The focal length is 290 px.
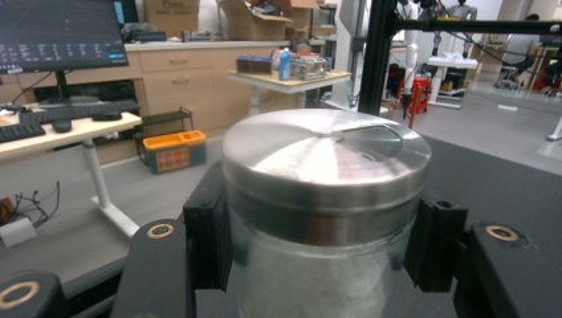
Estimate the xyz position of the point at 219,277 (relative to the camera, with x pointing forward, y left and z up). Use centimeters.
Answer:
(7.7, 1.7, -3.2)

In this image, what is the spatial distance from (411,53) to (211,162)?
74.10 inches

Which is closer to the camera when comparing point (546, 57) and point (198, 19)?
point (198, 19)

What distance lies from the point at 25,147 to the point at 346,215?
116.7 centimetres

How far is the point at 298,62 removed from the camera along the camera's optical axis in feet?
5.980

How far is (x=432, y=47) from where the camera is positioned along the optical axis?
3.913 m

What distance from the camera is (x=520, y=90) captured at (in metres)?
4.717

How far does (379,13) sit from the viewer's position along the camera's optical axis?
1174 millimetres

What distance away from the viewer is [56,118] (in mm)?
1089

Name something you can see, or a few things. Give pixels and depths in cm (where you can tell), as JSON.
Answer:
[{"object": "lid", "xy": [325, 153]}, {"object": "jar", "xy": [325, 219], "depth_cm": 6.1}]

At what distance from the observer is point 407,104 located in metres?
2.634

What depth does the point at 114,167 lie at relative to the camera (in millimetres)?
2041

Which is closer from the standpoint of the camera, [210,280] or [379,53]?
[210,280]

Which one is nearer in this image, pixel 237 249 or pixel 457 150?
pixel 237 249

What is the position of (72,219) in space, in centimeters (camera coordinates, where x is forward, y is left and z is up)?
(155.7, 114.3, -32.3)

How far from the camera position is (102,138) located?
201.2 centimetres

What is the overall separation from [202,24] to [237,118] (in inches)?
33.30

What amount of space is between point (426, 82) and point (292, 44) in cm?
167.2
